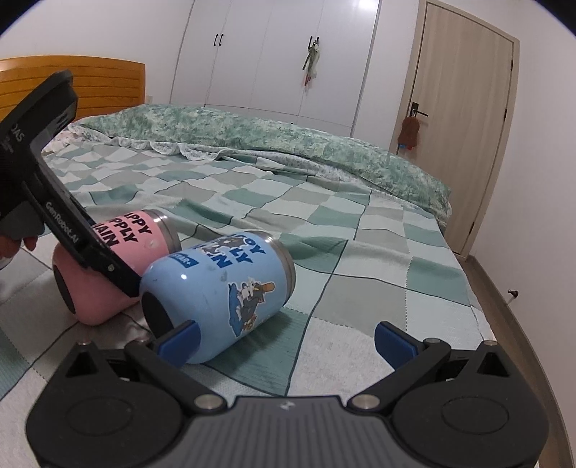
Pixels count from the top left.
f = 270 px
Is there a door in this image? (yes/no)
yes
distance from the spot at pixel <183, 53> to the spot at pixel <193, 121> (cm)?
167.5 cm
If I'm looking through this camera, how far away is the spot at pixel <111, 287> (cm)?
16.8 cm
